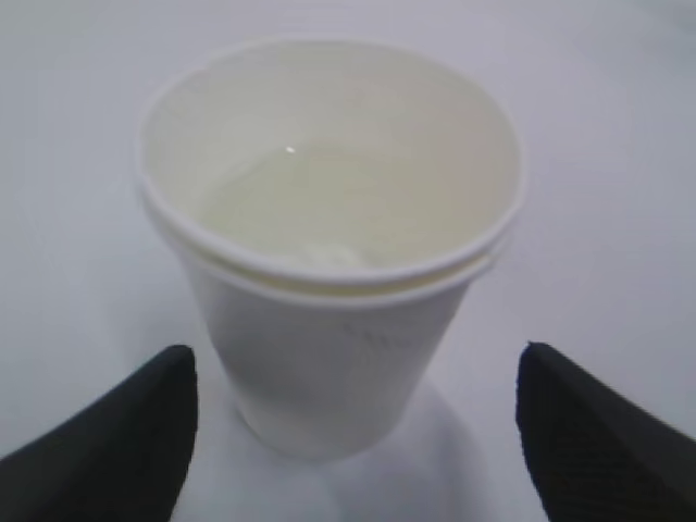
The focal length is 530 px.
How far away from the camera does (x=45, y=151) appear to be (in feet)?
0.729

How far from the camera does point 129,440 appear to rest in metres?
0.082

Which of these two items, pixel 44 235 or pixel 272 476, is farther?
pixel 44 235

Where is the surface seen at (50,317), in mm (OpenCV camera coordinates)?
(-90, 22, 164)

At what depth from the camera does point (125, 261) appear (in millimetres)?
181

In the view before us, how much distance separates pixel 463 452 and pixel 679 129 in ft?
0.685

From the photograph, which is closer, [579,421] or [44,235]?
[579,421]

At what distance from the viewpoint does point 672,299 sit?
7.12 inches

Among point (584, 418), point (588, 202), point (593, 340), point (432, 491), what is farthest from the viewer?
point (588, 202)

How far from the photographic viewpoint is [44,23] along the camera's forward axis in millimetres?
308

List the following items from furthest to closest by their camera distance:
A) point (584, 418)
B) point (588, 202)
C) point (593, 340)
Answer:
1. point (588, 202)
2. point (593, 340)
3. point (584, 418)

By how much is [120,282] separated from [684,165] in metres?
0.237

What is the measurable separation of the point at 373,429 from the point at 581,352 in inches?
2.82

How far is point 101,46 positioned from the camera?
11.47 inches

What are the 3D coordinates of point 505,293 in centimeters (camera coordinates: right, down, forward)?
(5.3, 1.7, 17.9)

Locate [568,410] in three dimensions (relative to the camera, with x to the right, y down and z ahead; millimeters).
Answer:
(38, 29, 93)

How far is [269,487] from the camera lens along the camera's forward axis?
131 millimetres

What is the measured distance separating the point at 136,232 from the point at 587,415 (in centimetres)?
15.8

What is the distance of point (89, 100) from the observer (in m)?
0.253

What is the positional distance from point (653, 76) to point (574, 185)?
12.7 centimetres

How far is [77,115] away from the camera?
0.242m

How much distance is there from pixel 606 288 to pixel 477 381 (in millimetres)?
63

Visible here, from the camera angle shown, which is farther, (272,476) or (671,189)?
(671,189)
